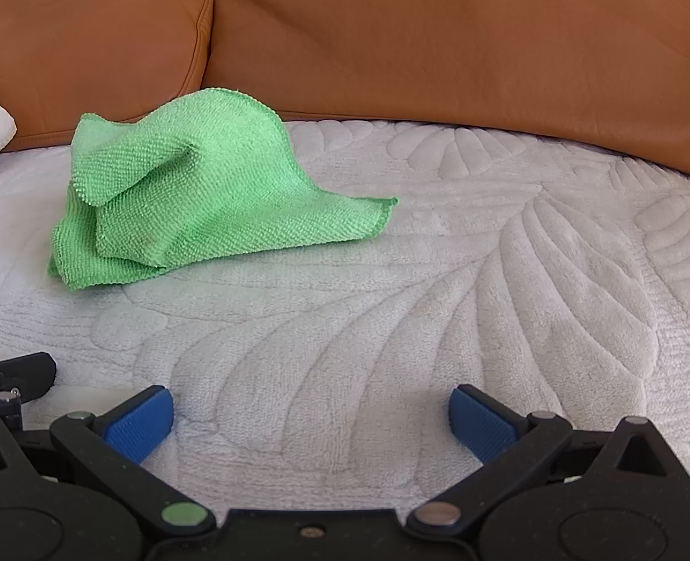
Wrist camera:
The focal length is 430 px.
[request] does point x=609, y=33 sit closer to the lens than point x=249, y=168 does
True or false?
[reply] false
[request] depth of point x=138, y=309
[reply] 175 mm
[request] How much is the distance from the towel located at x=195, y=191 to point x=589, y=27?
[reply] 427 mm
